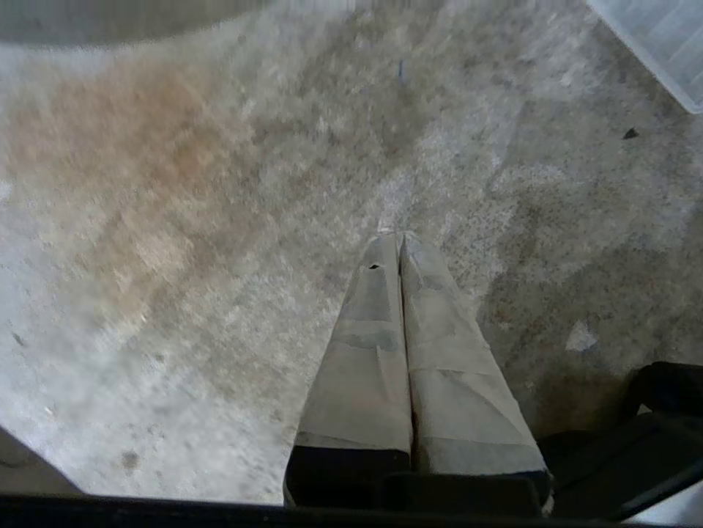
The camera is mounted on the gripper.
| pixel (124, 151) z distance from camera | 20.3 in |
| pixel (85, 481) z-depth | 22.4 in |
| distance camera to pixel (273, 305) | 20.9 in |
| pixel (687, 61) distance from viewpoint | 19.0 in |
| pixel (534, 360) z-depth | 21.0 in |
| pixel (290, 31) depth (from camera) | 19.4 in |
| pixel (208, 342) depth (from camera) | 21.2 in |
